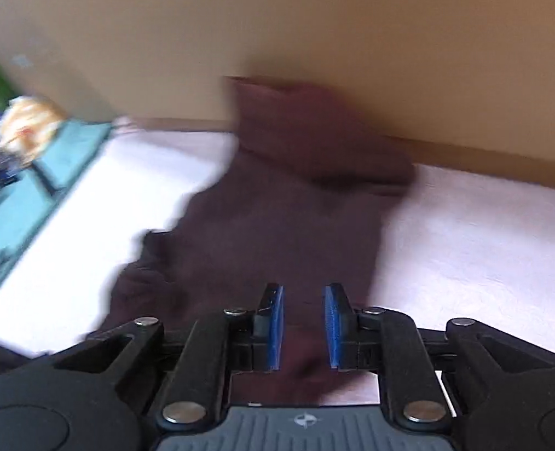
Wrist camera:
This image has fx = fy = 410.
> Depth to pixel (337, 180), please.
about 27.3 cm
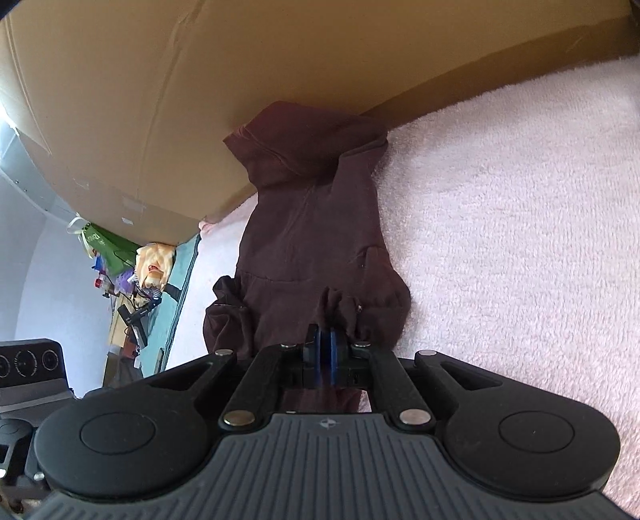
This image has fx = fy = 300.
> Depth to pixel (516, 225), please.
about 12.0 cm
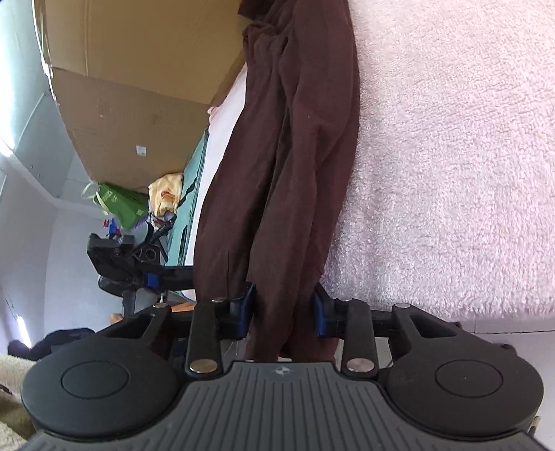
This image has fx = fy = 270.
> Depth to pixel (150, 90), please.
about 57.7 cm
